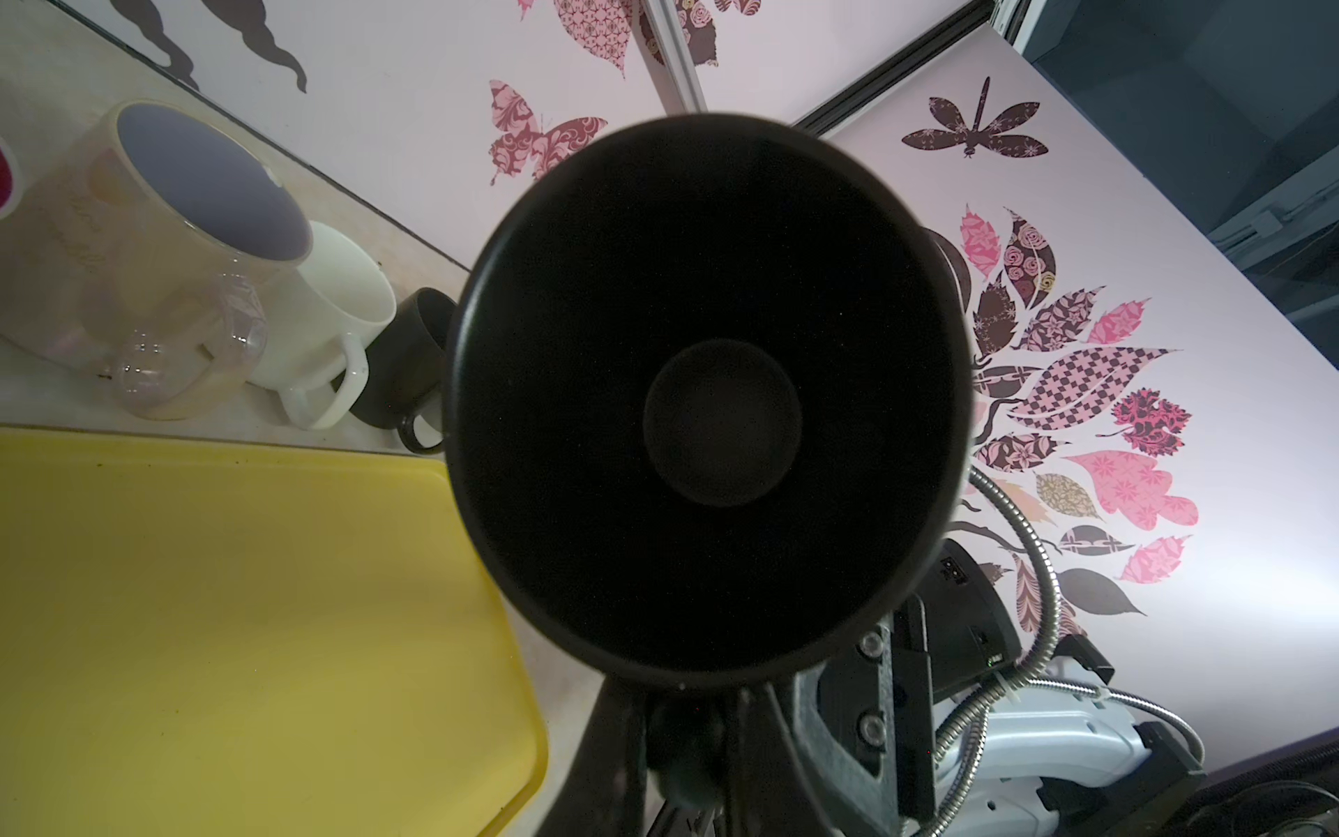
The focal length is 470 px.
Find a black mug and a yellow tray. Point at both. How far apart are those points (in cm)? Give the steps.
Black mug: pixel (406, 353), depth ≈ 37.4 cm
Yellow tray: pixel (262, 669), depth ≈ 25.2 cm
Offset across the image ≈ 17.1 cm
Depth offset = 37.4 - 25.2 = 12.2 cm
Total distance = sqrt(offset across the image^2 + depth offset^2) = sqrt(17.1^2 + 12.2^2) = 21.0 cm
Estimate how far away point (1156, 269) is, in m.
0.672
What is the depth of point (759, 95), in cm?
76.4
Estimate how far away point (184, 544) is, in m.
0.247
